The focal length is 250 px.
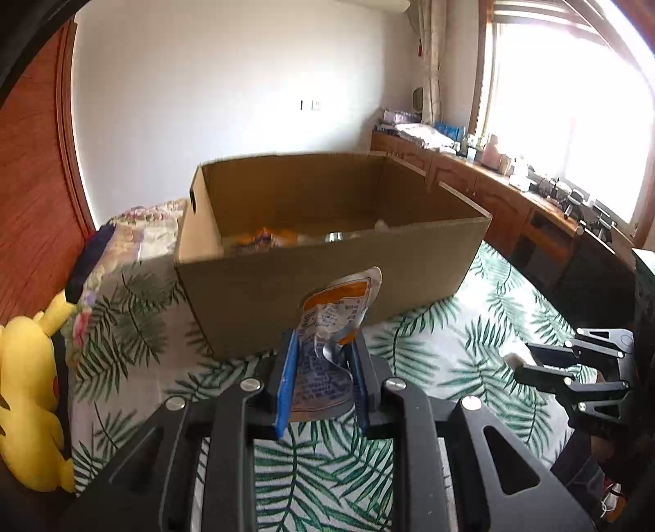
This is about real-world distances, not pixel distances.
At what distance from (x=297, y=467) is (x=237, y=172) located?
35.1 cm

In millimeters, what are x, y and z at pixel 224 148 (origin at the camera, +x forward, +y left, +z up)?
(1618, 763, 925)

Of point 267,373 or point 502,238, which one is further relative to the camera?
point 502,238

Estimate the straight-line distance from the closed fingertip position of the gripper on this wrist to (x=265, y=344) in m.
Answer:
0.108

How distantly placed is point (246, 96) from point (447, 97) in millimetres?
1551

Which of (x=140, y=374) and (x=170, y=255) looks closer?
(x=140, y=374)

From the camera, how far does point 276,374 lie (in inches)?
3.36

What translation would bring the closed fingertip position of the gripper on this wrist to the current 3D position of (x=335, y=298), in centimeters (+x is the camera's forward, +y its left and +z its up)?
(-1.2, -0.5, 2.2)

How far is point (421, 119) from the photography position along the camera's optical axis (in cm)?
170.9

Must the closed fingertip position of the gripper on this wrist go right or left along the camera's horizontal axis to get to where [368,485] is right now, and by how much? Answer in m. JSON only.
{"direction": "right", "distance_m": 0.032}

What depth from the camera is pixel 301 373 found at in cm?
10.8

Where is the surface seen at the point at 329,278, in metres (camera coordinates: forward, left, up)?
(0.187, -0.003, -0.005)

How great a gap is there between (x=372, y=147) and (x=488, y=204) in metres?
1.229

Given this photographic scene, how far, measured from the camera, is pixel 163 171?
4.916 feet

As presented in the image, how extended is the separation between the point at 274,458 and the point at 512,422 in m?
0.229

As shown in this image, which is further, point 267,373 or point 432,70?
point 432,70

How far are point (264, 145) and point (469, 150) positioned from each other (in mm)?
1515

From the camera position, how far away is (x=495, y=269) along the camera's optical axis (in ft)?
1.200

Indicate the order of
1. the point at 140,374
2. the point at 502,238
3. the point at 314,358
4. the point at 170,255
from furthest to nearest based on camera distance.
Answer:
1. the point at 502,238
2. the point at 170,255
3. the point at 140,374
4. the point at 314,358

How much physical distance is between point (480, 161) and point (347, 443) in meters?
1.786

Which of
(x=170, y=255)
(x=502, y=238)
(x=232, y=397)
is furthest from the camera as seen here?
(x=502, y=238)

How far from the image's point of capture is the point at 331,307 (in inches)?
4.56

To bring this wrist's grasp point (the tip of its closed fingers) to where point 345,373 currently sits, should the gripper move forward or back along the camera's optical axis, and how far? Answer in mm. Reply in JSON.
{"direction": "back", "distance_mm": 27}

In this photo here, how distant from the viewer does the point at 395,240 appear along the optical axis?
0.187m

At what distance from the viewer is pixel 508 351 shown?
0.151 m

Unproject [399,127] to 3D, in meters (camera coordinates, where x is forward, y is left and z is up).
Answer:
(1.599, -0.546, 1.081)

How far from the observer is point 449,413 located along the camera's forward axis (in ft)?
0.216
